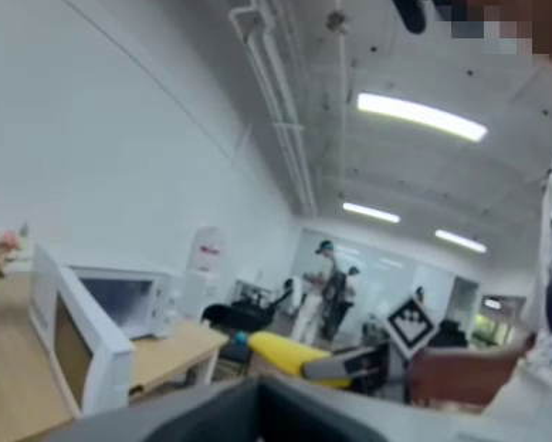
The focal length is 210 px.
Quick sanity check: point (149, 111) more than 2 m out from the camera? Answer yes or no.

no

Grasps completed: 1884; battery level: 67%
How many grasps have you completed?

I have completed 1884 grasps.

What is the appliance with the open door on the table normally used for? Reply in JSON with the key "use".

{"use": "heating food"}

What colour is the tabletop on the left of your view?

Light wood brown

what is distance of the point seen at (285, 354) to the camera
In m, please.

Close to 0.26 m.

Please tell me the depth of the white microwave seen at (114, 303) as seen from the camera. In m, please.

About 0.65 m.

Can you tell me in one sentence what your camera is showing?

A tilted view of a large room with a white microwave standing open on a wooden table, a yellow object near the middle, and people in the background under long ceiling lights.

